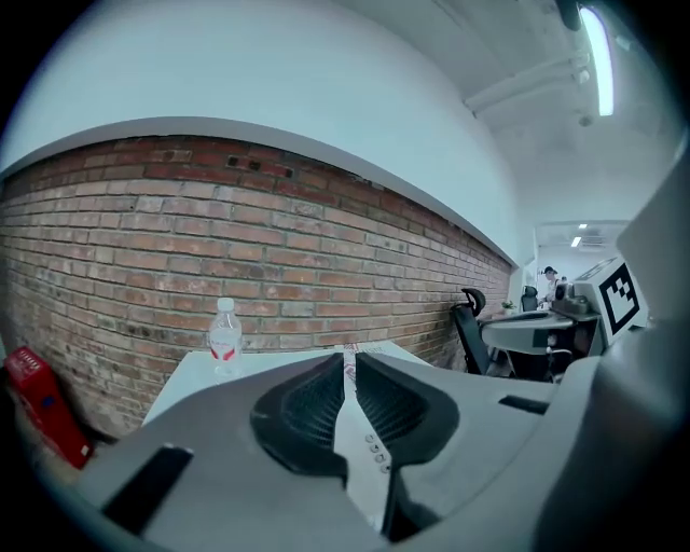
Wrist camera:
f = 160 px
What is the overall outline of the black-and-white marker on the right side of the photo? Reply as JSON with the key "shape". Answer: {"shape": "square"}
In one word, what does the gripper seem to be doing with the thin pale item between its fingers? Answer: Holding
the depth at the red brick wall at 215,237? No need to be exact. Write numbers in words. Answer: forty-one centimetres
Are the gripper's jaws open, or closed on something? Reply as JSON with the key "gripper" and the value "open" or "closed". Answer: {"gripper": "closed"}
